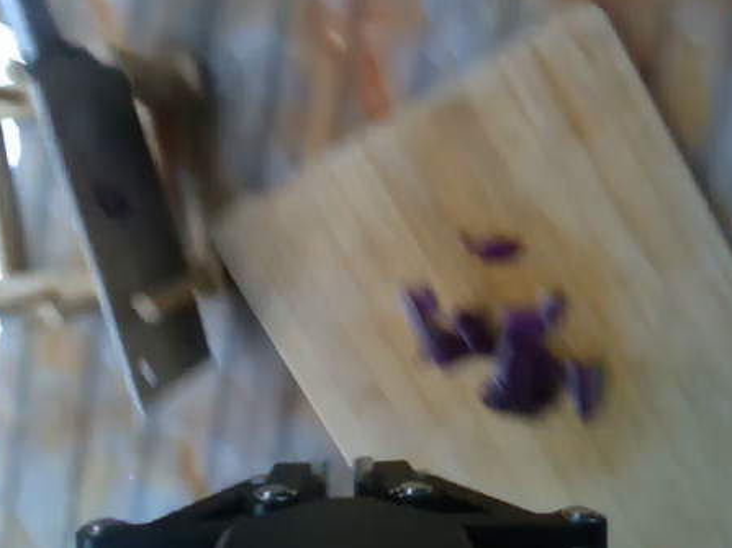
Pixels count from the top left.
the knife at (117, 228) observed depth	354 millimeters
shallower of the spot at pixel (110, 184) and the spot at pixel (64, 496)	the spot at pixel (110, 184)
the spot at pixel (325, 206) camera depth	398 millimeters
camera range to the spot at pixel (403, 301)	404 millimeters
the spot at pixel (492, 432) camera depth	415 millimeters
the spot at pixel (429, 89) camera distance	403 millimeters
depth to the spot at pixel (565, 342)	404 millimeters
